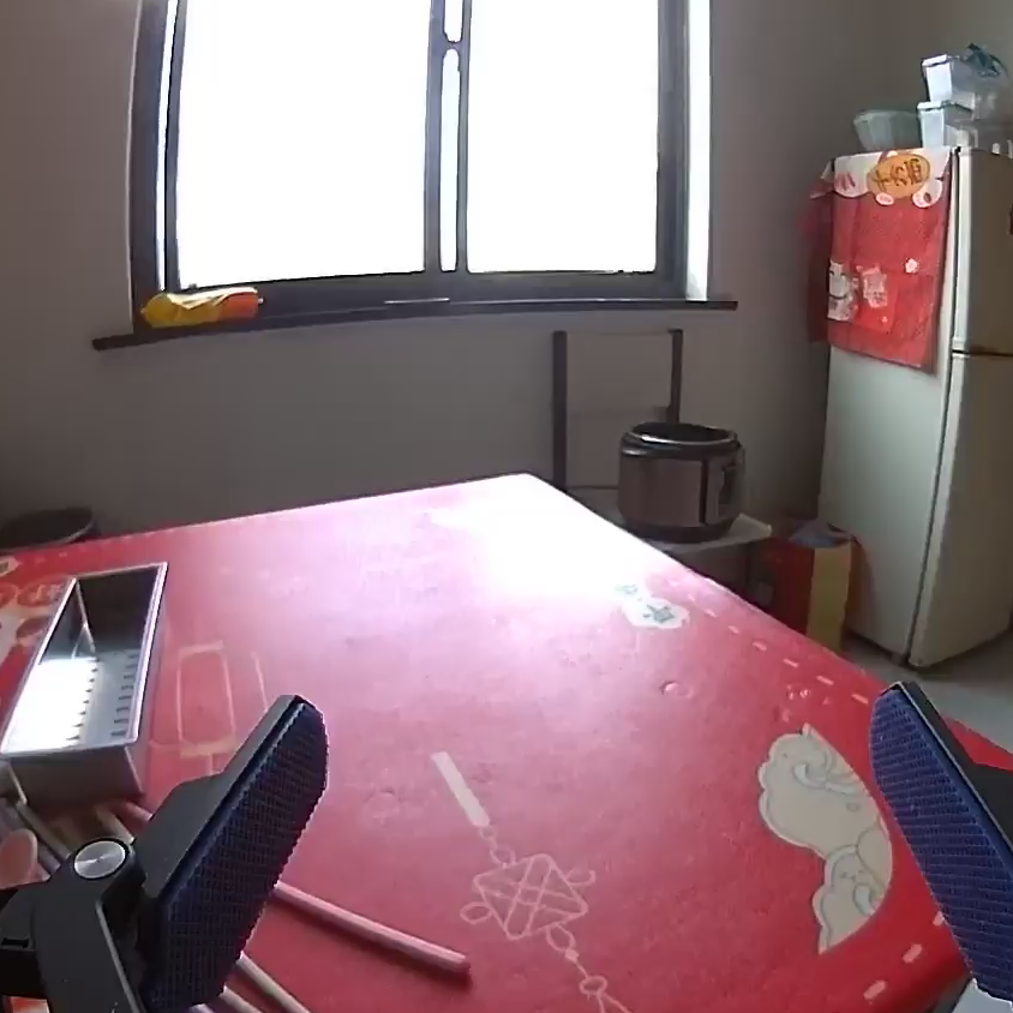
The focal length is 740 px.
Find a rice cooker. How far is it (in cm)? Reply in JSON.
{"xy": [679, 477], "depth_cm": 152.8}
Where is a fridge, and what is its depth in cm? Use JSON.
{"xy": [934, 461], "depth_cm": 170.1}
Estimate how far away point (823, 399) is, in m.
2.170
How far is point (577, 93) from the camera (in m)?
1.735
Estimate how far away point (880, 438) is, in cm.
185.3
